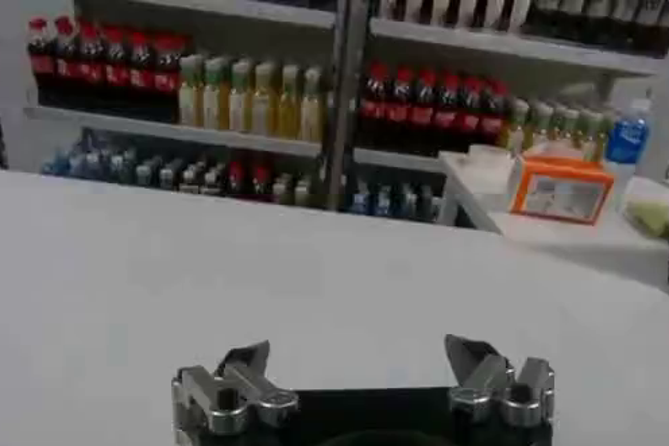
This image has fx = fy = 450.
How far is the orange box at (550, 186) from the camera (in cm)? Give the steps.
Physical size ≈ 15.6 cm
Edges: (509, 180), (607, 195)
Size in the image = sqrt((607 - 509)^2 + (195 - 180)^2) = 99 px
Distance = focal length * physical size / size in the image = 450 * 15.6 / 99 = 70.9 cm
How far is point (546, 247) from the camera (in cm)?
63.7
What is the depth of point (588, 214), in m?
0.751
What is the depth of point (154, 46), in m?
1.283
